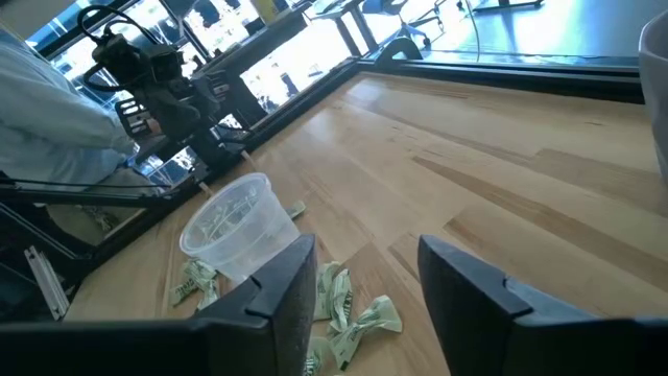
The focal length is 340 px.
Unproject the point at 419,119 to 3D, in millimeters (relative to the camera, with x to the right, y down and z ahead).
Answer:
(108, -91, 446)

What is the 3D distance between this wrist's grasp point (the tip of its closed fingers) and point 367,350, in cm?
16.0

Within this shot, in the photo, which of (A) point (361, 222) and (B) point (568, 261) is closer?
(B) point (568, 261)

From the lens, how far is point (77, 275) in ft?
2.145

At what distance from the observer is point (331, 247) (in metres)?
0.347

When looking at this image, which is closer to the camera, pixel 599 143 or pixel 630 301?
pixel 630 301

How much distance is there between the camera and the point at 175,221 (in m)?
0.645

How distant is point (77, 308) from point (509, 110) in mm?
734

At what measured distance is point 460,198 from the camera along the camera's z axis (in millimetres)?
300

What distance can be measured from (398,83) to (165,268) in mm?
478

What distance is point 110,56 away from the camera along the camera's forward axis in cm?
51.4

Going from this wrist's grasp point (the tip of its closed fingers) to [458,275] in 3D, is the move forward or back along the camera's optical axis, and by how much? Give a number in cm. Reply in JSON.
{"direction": "back", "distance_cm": 3.2}

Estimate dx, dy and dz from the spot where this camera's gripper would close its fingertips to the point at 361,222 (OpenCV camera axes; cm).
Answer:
(1.5, 1.6, 23.9)

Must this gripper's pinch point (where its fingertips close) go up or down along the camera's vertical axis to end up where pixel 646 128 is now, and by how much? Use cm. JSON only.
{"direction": "up", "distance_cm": 6.4}

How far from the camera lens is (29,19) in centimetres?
209.5

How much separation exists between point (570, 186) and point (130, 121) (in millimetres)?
554

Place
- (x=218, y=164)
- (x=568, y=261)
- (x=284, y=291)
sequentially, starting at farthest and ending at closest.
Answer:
(x=218, y=164)
(x=568, y=261)
(x=284, y=291)

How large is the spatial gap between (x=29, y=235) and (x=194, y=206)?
28.5 cm

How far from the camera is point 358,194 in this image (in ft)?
1.281

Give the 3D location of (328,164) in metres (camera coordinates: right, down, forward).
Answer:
(-0.012, -0.035, 0.488)

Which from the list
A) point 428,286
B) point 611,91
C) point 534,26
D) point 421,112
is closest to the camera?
point 428,286

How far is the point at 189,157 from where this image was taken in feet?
2.446

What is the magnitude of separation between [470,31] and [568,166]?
270.7 cm

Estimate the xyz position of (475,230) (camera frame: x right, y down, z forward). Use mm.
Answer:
(109, 33, 267)

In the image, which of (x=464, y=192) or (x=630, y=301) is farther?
(x=464, y=192)

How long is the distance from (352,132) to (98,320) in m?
0.478

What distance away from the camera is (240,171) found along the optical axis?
664mm
